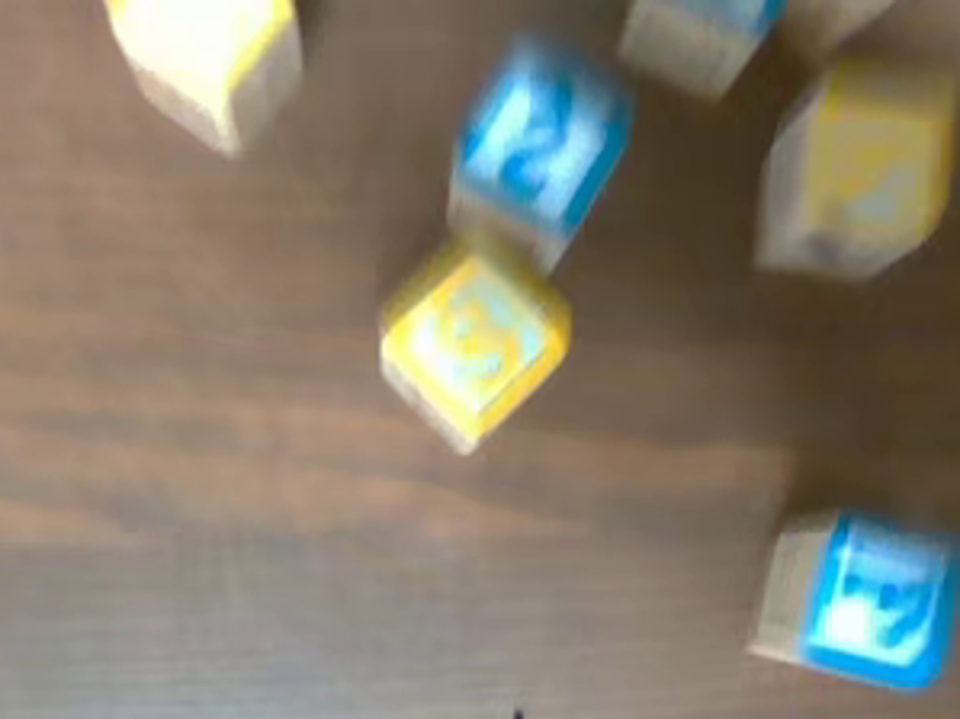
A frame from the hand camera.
Would moving the block seen at x=547, y=129 a bit to the left, as the camera sees it, bring it sideways closer to the blue-edged cube seen at x=868, y=576?
No.

In a Ken Burns effect going from the blue-edged cube seen at x=868, y=576 to the block seen at x=547, y=129, does the view drift left or right?
Left.

